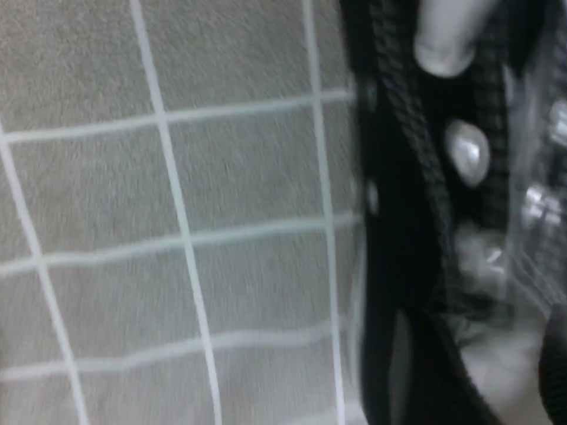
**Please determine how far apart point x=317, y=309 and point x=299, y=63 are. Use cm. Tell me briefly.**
Point x=317, y=309 and point x=299, y=63 are 8.4 centimetres apart.

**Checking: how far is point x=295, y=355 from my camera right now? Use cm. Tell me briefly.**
The camera is separated from point x=295, y=355 by 19.2 centimetres.

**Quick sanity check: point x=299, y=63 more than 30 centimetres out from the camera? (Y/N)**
N.

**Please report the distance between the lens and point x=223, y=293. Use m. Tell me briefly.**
The camera is separated from point x=223, y=293 by 0.180 metres.

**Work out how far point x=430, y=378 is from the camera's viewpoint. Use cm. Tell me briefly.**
From where the picture was taken, point x=430, y=378 is about 8.9 centimetres away.

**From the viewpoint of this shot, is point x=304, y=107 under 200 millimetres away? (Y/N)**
Y.

